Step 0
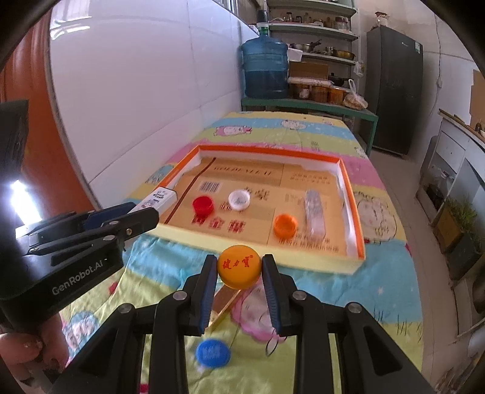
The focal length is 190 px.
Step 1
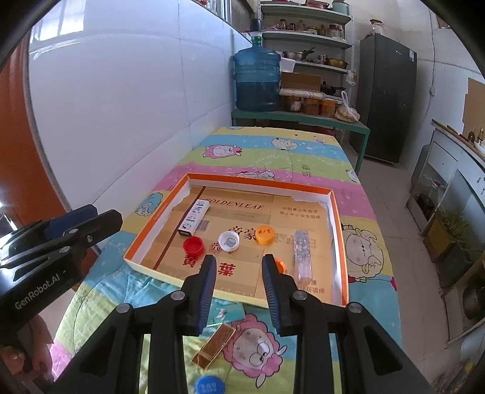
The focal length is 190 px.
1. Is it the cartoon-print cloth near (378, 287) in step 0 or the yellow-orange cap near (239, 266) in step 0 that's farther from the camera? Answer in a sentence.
It's the cartoon-print cloth.
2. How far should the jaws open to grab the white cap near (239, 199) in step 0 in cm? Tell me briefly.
Something like 3.3 centimeters.
